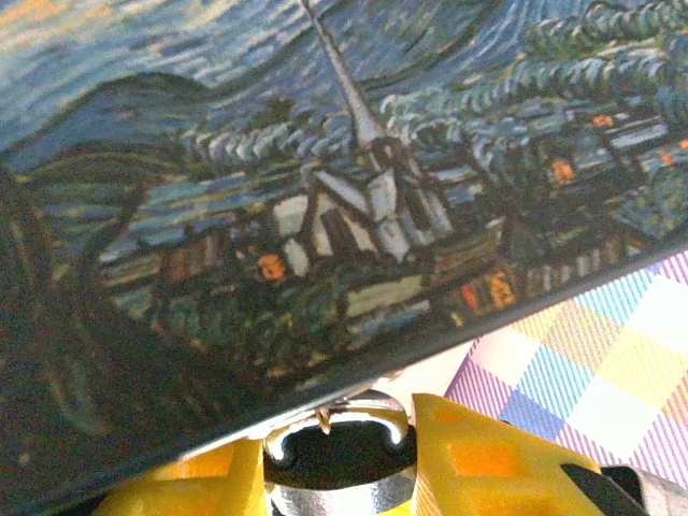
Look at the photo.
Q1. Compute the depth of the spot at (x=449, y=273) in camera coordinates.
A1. about 0.057 m

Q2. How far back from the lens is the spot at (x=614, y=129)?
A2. about 0.063 m

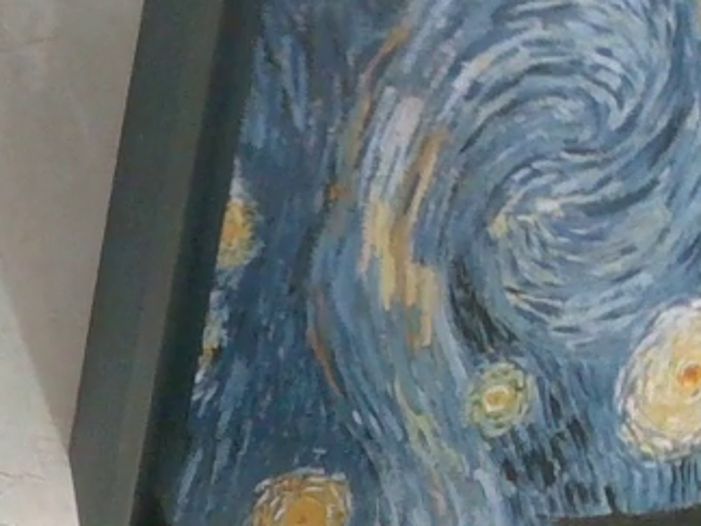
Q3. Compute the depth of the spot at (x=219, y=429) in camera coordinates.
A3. about 0.089 m

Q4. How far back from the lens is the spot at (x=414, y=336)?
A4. about 0.095 m

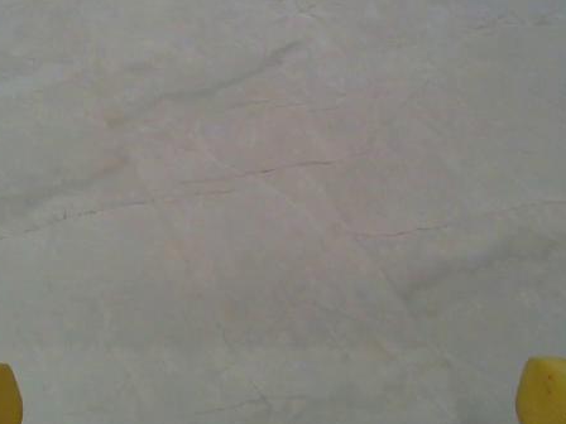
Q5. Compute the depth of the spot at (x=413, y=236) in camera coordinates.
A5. about 0.176 m

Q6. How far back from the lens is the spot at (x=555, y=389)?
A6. about 0.085 m

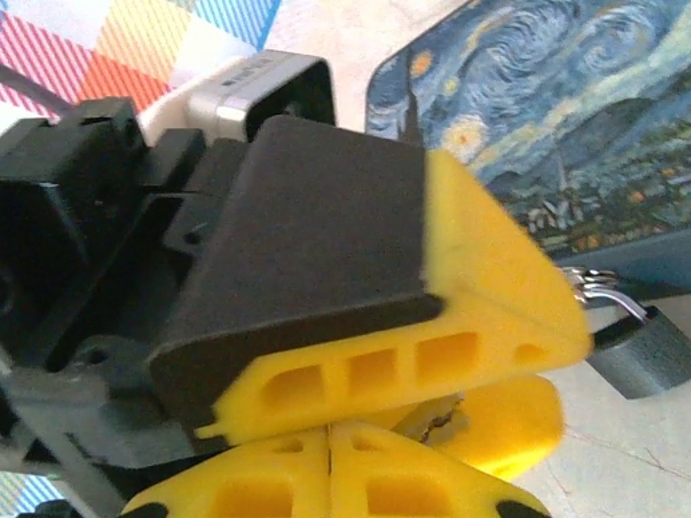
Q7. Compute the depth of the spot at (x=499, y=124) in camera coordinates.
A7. about 0.200 m

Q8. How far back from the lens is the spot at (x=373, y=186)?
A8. about 0.085 m

